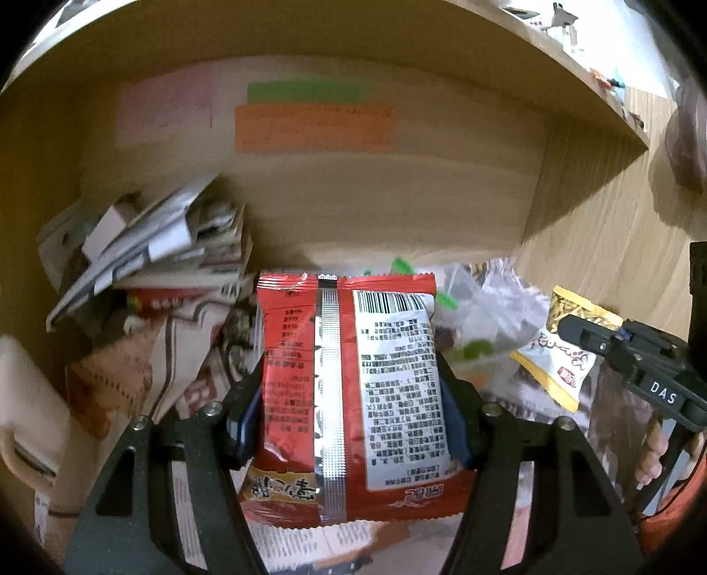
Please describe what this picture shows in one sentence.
A black gripper holds a red packet in front of a cluttered wooden shelf area with stacked papers and clear plastic, while another black gripper at the right holds a yellow and white packet.
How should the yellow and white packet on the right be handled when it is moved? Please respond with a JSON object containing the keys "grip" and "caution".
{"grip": "Hold it gently by an edge or across its body with light, even pressure.", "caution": "Avoid squeezing it hard, as the flexible wrapper may tear or the contents may be crushed."}
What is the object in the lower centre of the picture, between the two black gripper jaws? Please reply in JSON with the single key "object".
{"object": "a red sealed packet with a white printed label"}
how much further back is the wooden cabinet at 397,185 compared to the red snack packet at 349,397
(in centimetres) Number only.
27.9
